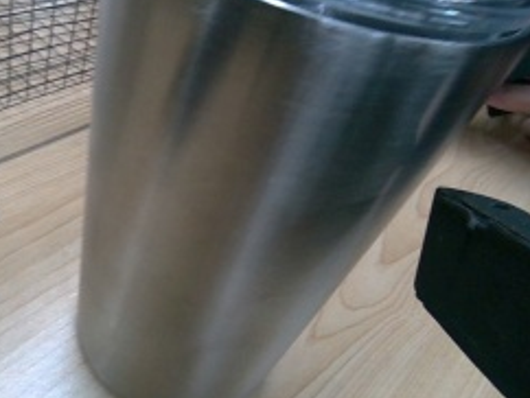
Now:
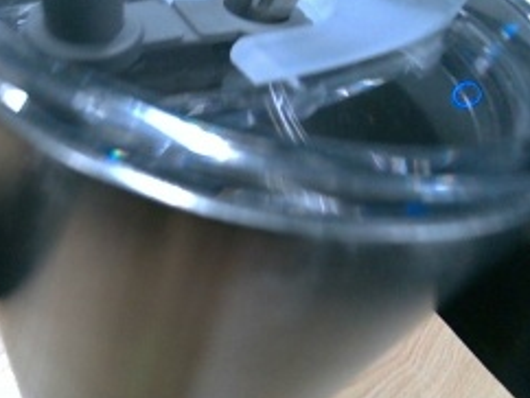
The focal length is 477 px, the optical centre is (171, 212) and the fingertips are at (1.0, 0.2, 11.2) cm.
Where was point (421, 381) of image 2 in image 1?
[411, 326]
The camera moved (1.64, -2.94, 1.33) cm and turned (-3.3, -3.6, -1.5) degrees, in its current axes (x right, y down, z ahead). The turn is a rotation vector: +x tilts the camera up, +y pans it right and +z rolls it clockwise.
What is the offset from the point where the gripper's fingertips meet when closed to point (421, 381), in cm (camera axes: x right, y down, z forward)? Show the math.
In image 1: (411, 326)
Lens distortion: small
Corrected for the turn = (411, 326) rotated by (3.3, 3.6, 1.5) degrees = (444, 307)
Shift in y = 307 - 381 = -74 px
Pixels from centre = 307 - 212 = 95 px
Depth = (focal length * move down - pixels from centre * move ahead) / shift = (477 * (-2.94) - 95 * 1.33) / (-74) = (-1402.38 - 126.35) / (-74) = -1528.73 / (-74) = 20.7 cm
Right of the camera: about 11.0 cm
Down from the camera: about 7.4 cm
From the fingertips = (right, down, depth) - fingertips = (11.0, 7.4, 20.7) - (1.0, 0.2, 11.2) = (10.0, 7.2, 9.5) cm
Between the fingers? no
